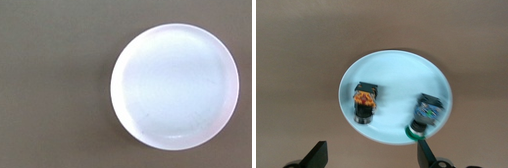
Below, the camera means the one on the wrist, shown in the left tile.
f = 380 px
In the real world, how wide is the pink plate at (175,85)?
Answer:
Approximately 0.187 m.
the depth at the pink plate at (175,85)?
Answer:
Approximately 0.561 m.
